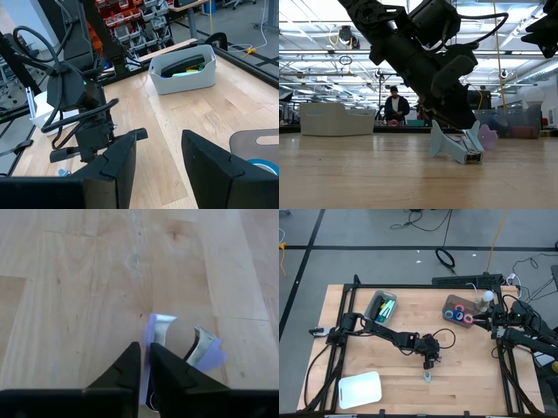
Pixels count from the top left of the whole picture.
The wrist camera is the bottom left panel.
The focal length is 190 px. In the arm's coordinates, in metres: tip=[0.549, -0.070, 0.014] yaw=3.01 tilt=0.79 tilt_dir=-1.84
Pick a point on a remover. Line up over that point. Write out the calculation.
Remover: pixel (196, 346)
Spot straight below the gripper: (138, 354)
Error right in the picture ≈ 0.042 m
Error up in the picture ≈ 0.007 m
Picture right, in the arm's axes = (cos(yaw), sin(yaw)) = (cos(3.01), sin(3.01)) = (-0.991, 0.131)
Picture up, in the arm's axes = (-sin(yaw), cos(yaw)) = (-0.131, -0.991)
Move = error right × picture right + error up × picture up = 0.042 × (-0.991, 0.131) + 0.007 × (-0.131, -0.991) = (-0.043, -0.001) m
New position = tip + move = (0.549, -0.070) + (-0.043, -0.001) = (0.506, -0.071) m
Length of the move = √((-0.043)² + (-0.001)²) = 0.043 m
Lined up to begin with (within 0.02 m)? 0.043 ≥ 0.02, so no
